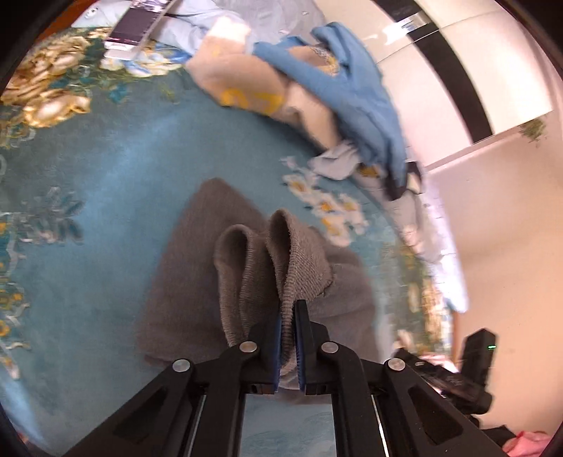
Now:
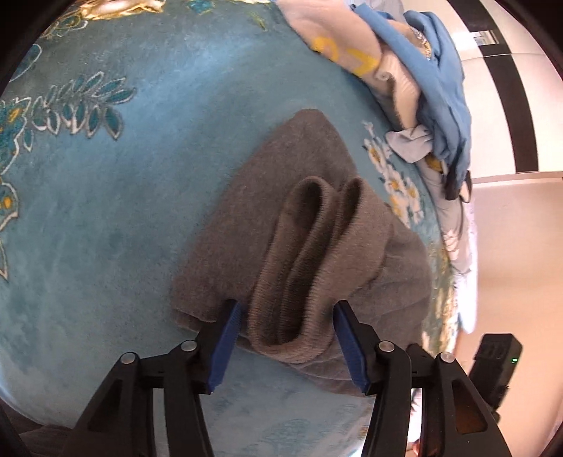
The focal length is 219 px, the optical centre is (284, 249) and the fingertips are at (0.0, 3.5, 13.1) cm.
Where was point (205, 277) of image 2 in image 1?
[159, 328]
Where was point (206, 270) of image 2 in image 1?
[159, 323]
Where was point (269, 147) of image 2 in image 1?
[182, 225]
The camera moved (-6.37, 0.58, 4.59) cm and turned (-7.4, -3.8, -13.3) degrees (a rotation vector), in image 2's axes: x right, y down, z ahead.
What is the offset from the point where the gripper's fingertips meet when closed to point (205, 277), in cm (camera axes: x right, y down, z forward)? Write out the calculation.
Same point in image 1: (159, 328)
Lens distortion: too large to triangulate
Depth ≈ 12.0 cm
Right of the camera ≈ -4.6 cm
Down from the camera ≈ 1.6 cm
From the fingertips = (right, down, depth) - fingertips = (-4.6, 1.6, 12.0) - (0.0, 3.5, 13.1) = (-4.6, -1.9, -1.1) cm
Between the fingers? no
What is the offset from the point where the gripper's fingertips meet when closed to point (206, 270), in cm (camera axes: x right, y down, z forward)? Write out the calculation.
Same point in image 1: (159, 323)
Lens distortion: too large to triangulate
Depth ≈ 12.1 cm
Right of the camera ≈ -4.5 cm
Down from the camera ≈ 1.2 cm
From the fingertips = (right, down, depth) - fingertips = (-4.5, 1.2, 12.1) - (0.0, 3.5, 13.1) = (-4.5, -2.3, -1.0) cm
Between the fingers? no
